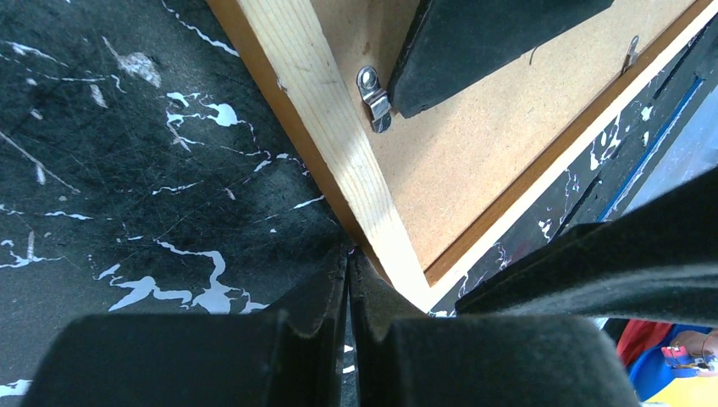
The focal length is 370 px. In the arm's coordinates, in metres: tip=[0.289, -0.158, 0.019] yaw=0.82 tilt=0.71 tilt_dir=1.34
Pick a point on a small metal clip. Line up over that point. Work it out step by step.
Small metal clip: pixel (632, 55)
Where the gripper would land: (343, 247)
Gap right in the image ≈ 0.199 m
Gap up in the image ≈ 0.060 m
Image right, in the arm's axes = (cos(yaw), sin(yaw)) = (cos(0.82), sin(0.82)) = (0.682, 0.731)
Image up, in the arm's axes = (-sin(yaw), cos(yaw)) = (-0.731, 0.682)
Move = gap right × image right + gap up × image up = 0.199 × (0.682, 0.731) + 0.060 × (-0.731, 0.682) = (0.092, 0.186) m
New position = tip + move = (0.289, -0.158) + (0.092, 0.186) = (0.381, 0.028) m
Length of the move = √(0.092² + 0.186²) = 0.208 m
Lined up before the move (within 0.02 m)? 0.208 ≥ 0.02, so no
